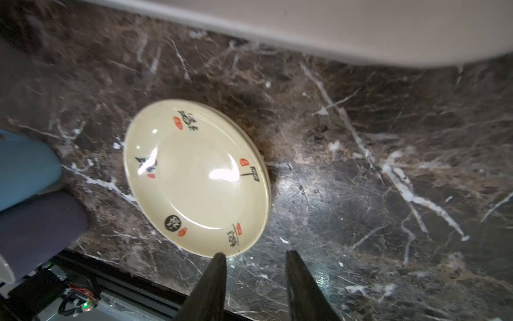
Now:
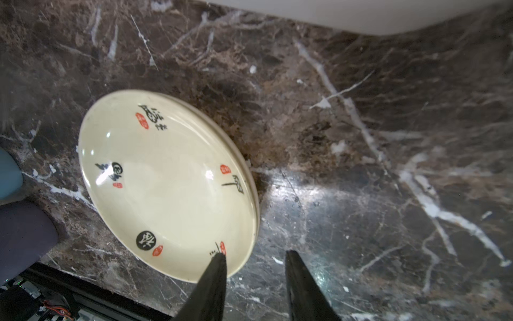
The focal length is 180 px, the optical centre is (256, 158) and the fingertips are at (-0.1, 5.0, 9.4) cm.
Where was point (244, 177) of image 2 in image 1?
[261, 168]
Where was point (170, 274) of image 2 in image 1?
[193, 251]
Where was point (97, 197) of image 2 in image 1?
[135, 185]
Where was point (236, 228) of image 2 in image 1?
[250, 212]
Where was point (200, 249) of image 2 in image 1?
[219, 230]
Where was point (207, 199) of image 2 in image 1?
[227, 187]
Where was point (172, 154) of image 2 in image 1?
[200, 150]
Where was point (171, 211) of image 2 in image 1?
[196, 197]
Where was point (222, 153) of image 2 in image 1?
[243, 149]
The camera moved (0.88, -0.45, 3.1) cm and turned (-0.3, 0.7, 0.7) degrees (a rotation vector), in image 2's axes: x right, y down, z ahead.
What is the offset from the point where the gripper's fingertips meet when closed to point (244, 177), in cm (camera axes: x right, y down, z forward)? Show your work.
Same point in image 1: (261, 168)
Lens distortion: small
With the camera's turn undone = (261, 168) rotated by (0.3, -0.7, -0.7) degrees = (259, 167)
Parallax in x = 259 − 244 = 15 px
Pixels from centre = 259 − 256 = 3 px
Depth = (focal length × move right − pixels from centre × move ahead) ÷ parallax = (180 × 0.88 − 3 × 3.1) ÷ 15 = (158.4 − 9.3) ÷ 15 = 149.1 ÷ 15 = 9.9 cm
Right of the camera = (x − centre x) × depth ÷ focal length = (244 − 256) × 9.9 ÷ 180 = -0.7 cm
Down from the camera = (y − centre y) × depth ÷ focal length = (177 − 158) × 9.9 ÷ 180 = 1.0 cm
From the fingertips = (right, down, depth) − fingertips = (-0.7, 1.0, 9.9) − (-0.1, 5.0, 9.4) = (-0.6, -4.0, 0.5) cm
Between the fingers? no
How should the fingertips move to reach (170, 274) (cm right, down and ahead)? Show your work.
Same point in image 1: (193, 251)
Lens distortion: small
With the camera's turn undone = (193, 251) rotated by (0.3, -0.7, -0.7) degrees = (192, 251)
Parallax in y = 251 − 274 = -23 px
Pixels from centre = 251 − 158 = 93 px
Depth = (focal length × move down − pixels from centre × move ahead) ÷ parallax = (180 × (-0.45) − 93 × 3.1) ÷ (-23) = (-81 − 288.3) ÷ (-23) = -369.3 ÷ (-23) = 16.1 cm
Right of the camera ≈ -7.7 cm
Down from the camera ≈ 9.8 cm
From the fingertips = (right, down, depth) − fingertips = (-7.7, 9.8, 16.1) − (-0.1, 5.0, 9.4) = (-7.6, 4.8, 6.7) cm
Between the fingers? no
